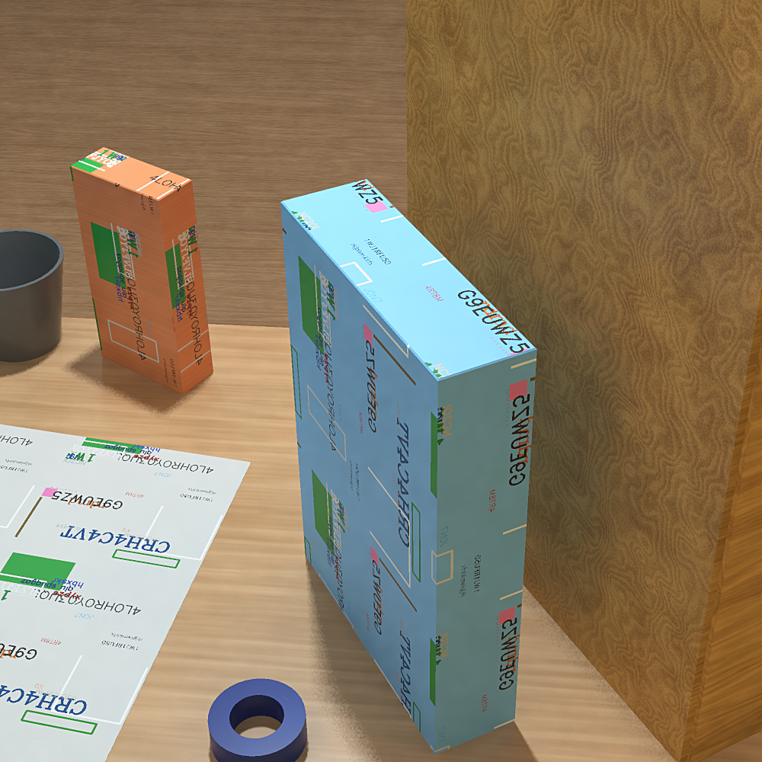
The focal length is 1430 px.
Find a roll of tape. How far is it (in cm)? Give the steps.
Pixel: (257, 704)
Edge pixels: (208, 720), (305, 720)
Apparent span = 305 - 208 = 97 px
Actual span ≈ 5.7 cm
Depth = focal length · actual span / apparent span = 1430 · 5.7 / 97 = 84.0 cm
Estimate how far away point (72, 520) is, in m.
1.00
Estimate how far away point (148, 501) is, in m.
1.01
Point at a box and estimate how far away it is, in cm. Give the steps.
Pixel: (144, 267)
Edge pixels: (127, 156), (166, 387)
Apparent span = √((166 - 127)² + (387 - 156)²) = 234 px
Actual span ≈ 18.2 cm
Depth = focal length · actual span / apparent span = 1430 · 18.2 / 234 = 111.2 cm
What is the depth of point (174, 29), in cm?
326.9
